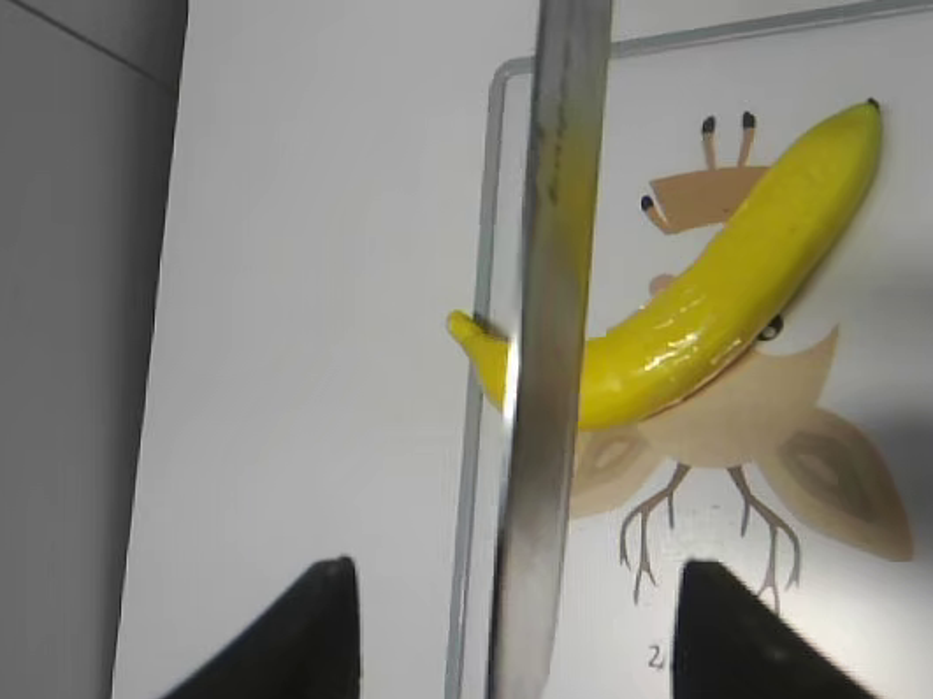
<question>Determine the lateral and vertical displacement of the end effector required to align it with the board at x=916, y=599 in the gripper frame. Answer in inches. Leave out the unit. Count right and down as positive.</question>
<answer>(5.5, 3.7)</answer>
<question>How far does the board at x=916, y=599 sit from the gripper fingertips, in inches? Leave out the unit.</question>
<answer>8.9</answer>
